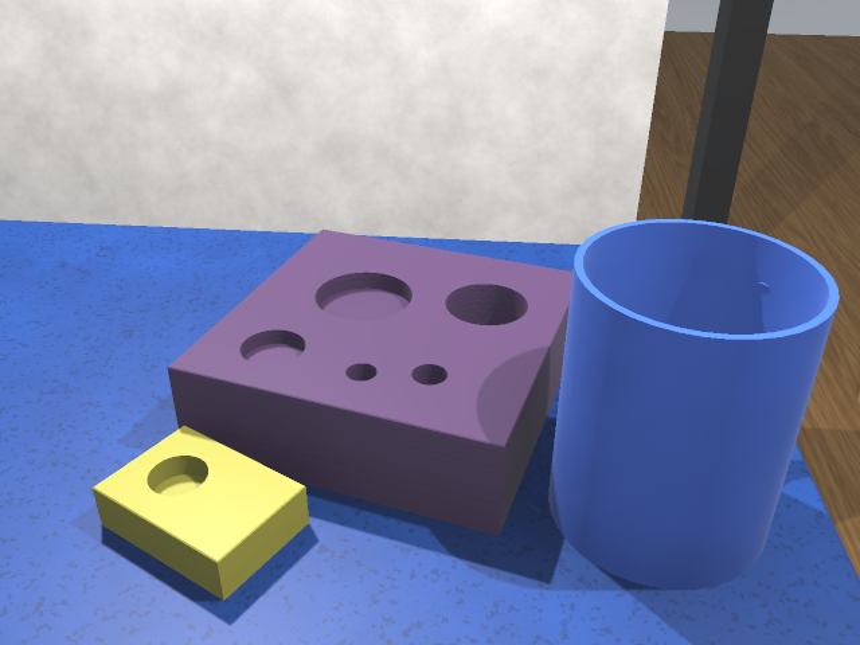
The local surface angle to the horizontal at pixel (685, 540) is 90 degrees.
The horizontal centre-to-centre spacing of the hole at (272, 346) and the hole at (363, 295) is 6.0 cm.
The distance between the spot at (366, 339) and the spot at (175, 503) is 10.7 cm.
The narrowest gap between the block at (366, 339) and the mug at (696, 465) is 1.2 cm.
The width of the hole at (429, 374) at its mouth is 1.5 cm.
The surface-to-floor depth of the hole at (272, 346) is 0.7 cm.
